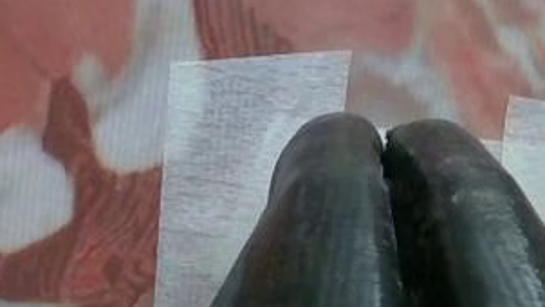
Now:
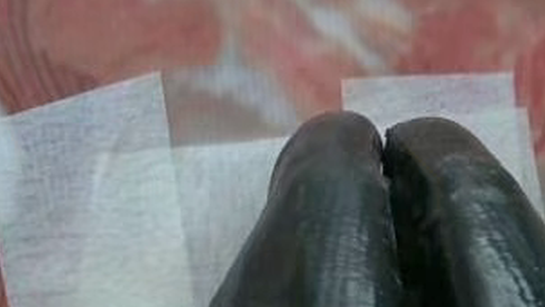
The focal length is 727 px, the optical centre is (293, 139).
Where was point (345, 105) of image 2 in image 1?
[507, 119]
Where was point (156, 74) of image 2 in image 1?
[346, 52]
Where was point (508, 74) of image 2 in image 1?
out of view
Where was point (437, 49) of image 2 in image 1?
out of view
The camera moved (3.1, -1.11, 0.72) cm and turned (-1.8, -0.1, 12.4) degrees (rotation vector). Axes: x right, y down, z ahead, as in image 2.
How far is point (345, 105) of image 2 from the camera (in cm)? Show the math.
In image 1: (507, 119)
Lens distortion: small
Corrected for the turn = (507, 119) rotated by (1.8, 0.1, -12.4) degrees = (497, 50)
Shift in x = 497 - 345 = 152 px
Pixels from centre = 497 - 293 = 204 px
Depth = (focal length * move right - pixels from centre * move ahead) / shift = (727 * 3.1 - 204 * 0.72) / 152 = (2253.7 - 146.88) / 152 = 2106.82 / 152 = 13.9 cm
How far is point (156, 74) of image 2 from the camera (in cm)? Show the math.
In image 1: (346, 52)
Lens distortion: small
Corrected for the turn = (346, 52) rotated by (1.8, 0.1, -12.4) degrees = (325, 19)
Shift in x = 325 - 156 = 169 px
Pixels from centre = 325 - 293 = 32 px
Depth = (focal length * move right - pixels from centre * move ahead) / shift = (727 * 3.1 - 32 * 0.72) / 169 = (2253.7 - 23.04) / 169 = 2230.66 / 169 = 13.2 cm
